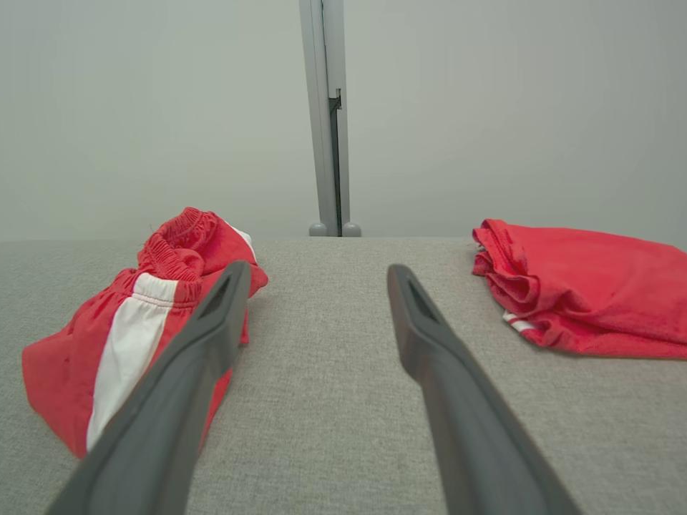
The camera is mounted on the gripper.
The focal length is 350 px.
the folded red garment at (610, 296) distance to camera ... 266 mm
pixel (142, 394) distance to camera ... 63 mm
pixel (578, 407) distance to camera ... 217 mm
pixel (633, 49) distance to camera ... 511 mm
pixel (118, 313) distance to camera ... 182 mm
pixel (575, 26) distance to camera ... 505 mm
